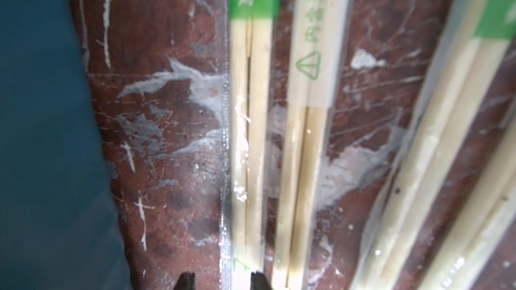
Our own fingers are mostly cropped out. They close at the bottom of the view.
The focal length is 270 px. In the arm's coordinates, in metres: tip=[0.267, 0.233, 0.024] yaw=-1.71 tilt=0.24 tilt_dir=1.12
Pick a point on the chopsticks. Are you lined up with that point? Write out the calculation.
Chopsticks: pixel (249, 139)
Where the gripper would land: (228, 261)
Offset right in the image ≈ 0.005 m
Offset up in the image ≈ 0.048 m
Image right, in the arm's axes = (cos(yaw), sin(yaw)) = (cos(-1.71), sin(-1.71)) = (-0.139, -0.990)
Image up, in the arm's axes = (-sin(yaw), cos(yaw)) = (0.990, -0.139)
Move = offset right × image right + offset up × image up = 0.005 × (-0.139, -0.990) + 0.048 × (0.990, -0.139) = (0.047, -0.012) m
Target = tip + move = (0.267, 0.233) + (0.047, -0.012) = (0.314, 0.221) m
Length of the move = √(0.047² + (-0.012)²) = 0.049 m
Lined up (within 0.02 m)? 0.049 ≥ 0.02, so no
